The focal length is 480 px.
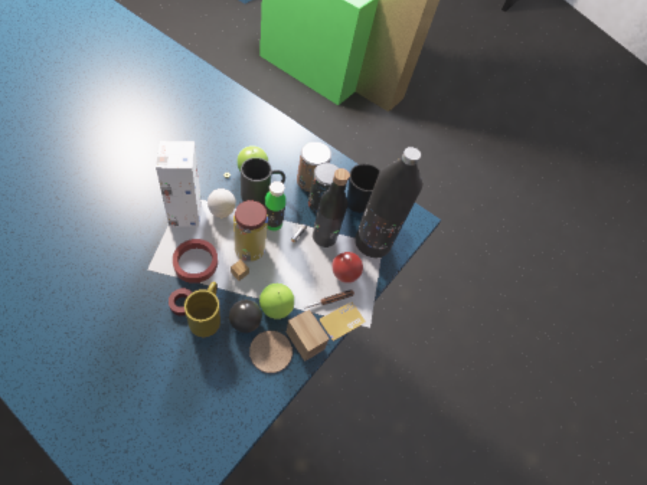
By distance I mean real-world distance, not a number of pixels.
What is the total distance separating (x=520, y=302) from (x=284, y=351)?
1.203m

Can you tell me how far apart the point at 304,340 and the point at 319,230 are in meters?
0.261

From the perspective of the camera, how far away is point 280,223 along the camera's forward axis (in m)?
1.101

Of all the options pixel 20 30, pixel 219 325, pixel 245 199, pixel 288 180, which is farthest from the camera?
pixel 20 30

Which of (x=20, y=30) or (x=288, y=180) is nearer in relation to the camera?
(x=288, y=180)

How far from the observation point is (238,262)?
1026 mm

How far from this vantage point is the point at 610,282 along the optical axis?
1960mm

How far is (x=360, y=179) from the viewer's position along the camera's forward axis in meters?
1.167

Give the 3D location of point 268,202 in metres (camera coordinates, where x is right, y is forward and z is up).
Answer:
(-0.122, 1.034, 0.088)

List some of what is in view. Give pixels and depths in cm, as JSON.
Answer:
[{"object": "ball", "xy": [245, 315], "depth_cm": 92.8}, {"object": "jar", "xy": [250, 230], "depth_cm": 95.6}, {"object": "bottle", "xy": [275, 206], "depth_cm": 103.4}]

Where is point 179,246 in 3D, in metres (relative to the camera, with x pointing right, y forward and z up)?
(-0.320, 1.030, -0.010)

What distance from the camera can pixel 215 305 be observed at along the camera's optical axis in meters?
0.955

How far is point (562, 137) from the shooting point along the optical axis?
2.378 metres

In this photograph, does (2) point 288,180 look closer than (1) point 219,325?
No

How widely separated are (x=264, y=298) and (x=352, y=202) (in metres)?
0.340

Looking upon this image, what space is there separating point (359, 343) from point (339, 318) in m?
0.676

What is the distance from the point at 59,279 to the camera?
97.3 centimetres

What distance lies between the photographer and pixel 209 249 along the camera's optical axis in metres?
1.040
